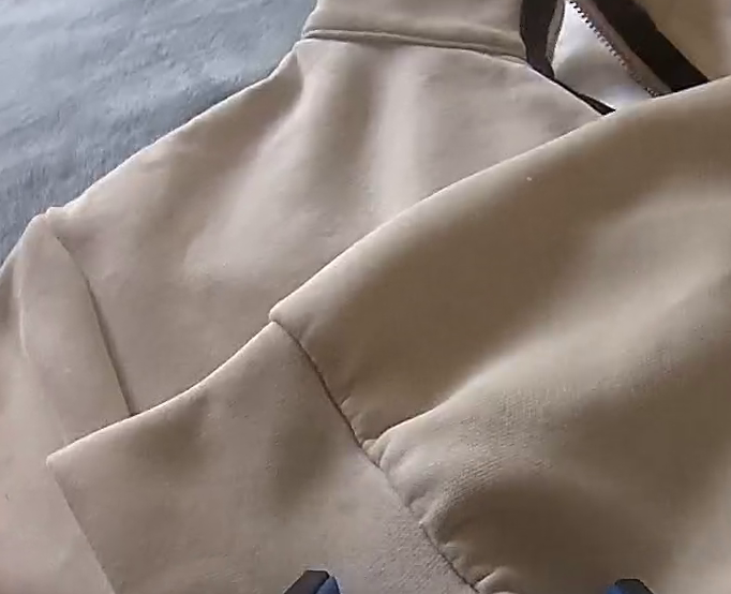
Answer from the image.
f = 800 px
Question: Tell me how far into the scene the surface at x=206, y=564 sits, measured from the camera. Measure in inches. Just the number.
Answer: 6.0

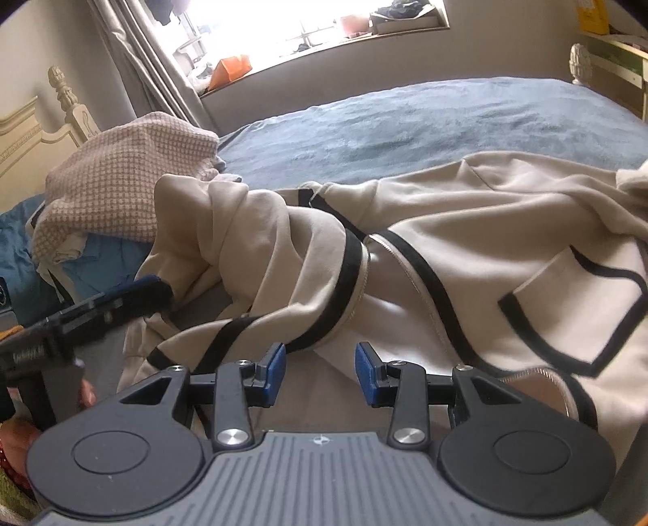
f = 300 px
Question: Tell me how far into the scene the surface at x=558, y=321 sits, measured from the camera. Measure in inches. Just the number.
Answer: 7.7

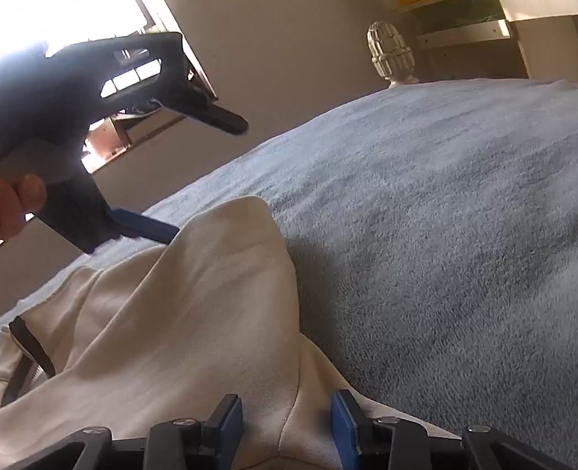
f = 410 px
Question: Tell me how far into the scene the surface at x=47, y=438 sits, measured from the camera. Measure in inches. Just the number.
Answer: 7.6

